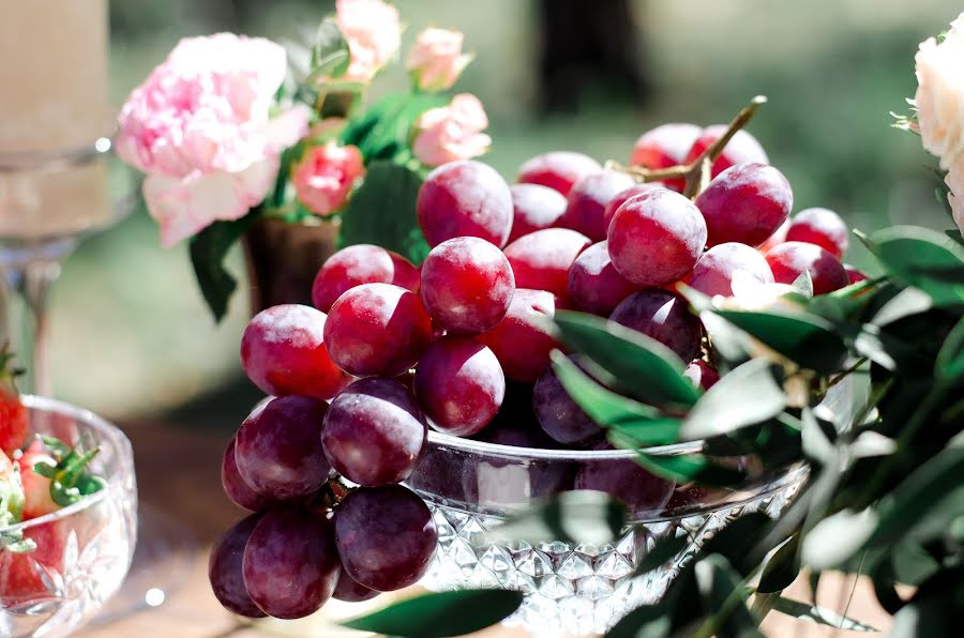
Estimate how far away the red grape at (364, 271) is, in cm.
66.8
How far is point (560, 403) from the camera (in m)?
0.628
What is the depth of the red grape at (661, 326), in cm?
63.1
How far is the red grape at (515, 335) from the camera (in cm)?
64.8
